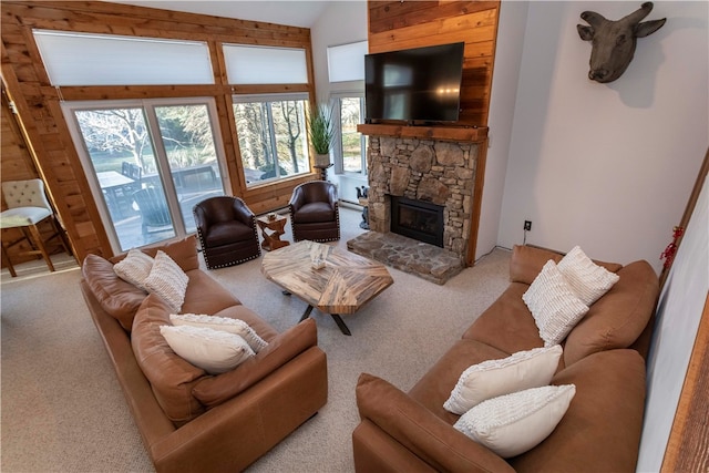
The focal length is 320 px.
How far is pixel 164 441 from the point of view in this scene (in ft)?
4.51

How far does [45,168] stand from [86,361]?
226 centimetres

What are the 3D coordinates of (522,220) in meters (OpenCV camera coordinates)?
(2.06, -0.19, 3.93)

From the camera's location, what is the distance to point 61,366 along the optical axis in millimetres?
2604

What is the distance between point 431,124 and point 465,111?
395mm

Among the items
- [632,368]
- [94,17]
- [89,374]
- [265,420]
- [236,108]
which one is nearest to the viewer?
[632,368]

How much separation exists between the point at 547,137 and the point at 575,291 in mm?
2206

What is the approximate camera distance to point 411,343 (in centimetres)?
267

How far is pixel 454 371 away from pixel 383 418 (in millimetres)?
649

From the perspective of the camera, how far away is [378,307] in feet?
10.3

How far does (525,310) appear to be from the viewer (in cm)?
221

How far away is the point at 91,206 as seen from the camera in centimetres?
385

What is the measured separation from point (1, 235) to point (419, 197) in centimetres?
533

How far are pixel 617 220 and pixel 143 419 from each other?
13.8ft

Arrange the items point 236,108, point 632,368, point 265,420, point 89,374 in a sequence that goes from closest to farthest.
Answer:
point 632,368
point 265,420
point 89,374
point 236,108

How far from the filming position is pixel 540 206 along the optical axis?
12.3 feet

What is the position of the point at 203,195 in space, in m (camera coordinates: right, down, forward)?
(-2.29, -0.62, 4.86)

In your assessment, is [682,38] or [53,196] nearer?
[682,38]

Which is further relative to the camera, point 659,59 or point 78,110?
point 78,110

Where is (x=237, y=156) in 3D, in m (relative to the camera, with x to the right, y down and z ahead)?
(-1.81, -1.24, 4.98)

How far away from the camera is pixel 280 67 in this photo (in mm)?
5207

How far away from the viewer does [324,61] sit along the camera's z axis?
5.30 m

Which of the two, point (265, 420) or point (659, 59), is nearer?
point (265, 420)
